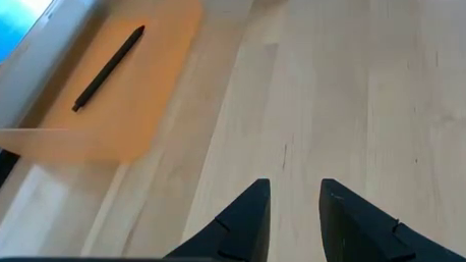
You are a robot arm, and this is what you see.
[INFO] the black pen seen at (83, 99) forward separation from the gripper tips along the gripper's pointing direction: 11.3 inches
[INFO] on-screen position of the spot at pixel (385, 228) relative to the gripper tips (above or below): Below
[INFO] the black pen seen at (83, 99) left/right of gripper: Left
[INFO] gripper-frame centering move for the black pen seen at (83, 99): 9.0 inches to the left, 1.3 inches down
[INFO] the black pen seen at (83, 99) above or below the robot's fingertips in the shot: Above
